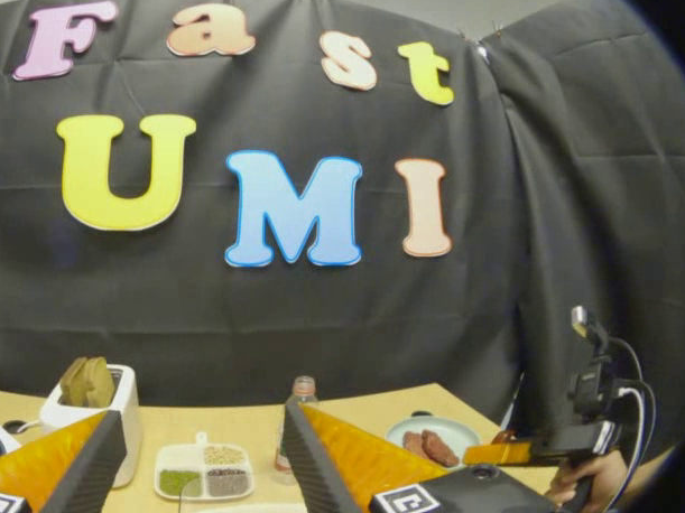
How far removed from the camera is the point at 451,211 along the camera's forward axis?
1092mm

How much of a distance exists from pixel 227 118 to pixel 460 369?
114.4 centimetres

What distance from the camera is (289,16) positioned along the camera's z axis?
0.90 m

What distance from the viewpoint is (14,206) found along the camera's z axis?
583 millimetres

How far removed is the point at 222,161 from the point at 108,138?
303 millimetres

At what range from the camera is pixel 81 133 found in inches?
25.87

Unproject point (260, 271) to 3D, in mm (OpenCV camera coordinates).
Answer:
(-200, 42, 859)

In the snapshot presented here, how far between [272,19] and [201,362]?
1160 millimetres

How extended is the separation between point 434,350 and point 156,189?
97.2 cm

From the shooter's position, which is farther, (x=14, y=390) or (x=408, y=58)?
(x=408, y=58)

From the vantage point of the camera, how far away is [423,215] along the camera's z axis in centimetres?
104.3

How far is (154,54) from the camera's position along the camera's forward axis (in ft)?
2.42

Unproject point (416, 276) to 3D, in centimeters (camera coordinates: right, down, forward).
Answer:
(22.3, 6.3, 104.5)

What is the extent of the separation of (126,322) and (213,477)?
482 mm

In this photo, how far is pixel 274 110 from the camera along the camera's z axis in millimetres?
881

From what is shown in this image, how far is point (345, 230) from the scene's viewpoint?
95.4 centimetres

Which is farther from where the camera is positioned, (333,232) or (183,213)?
(333,232)

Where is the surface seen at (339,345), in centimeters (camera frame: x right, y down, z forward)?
(0.2, 27.1, 95.4)

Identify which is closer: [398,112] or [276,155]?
[276,155]

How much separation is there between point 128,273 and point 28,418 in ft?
1.59

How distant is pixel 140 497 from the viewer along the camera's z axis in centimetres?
38.6
